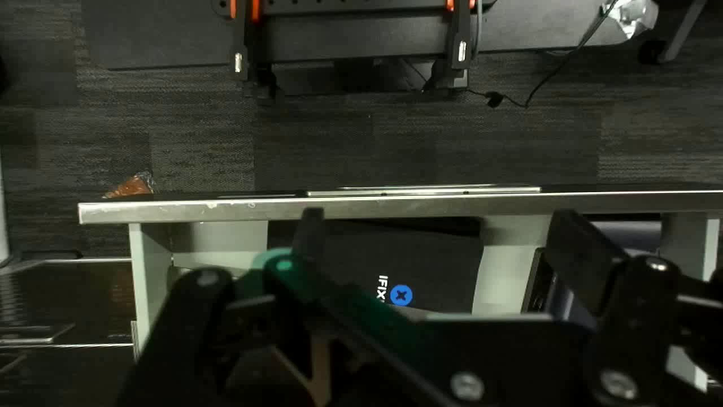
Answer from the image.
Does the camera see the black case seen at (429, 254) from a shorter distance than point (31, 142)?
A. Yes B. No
A

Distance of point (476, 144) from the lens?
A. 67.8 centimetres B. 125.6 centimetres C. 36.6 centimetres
B

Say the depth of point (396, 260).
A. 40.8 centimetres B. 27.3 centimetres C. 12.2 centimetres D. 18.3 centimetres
A

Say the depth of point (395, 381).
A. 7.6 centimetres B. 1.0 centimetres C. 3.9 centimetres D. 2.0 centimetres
A

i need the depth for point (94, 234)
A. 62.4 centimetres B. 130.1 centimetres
B

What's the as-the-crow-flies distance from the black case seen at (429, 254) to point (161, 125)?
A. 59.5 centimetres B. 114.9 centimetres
B

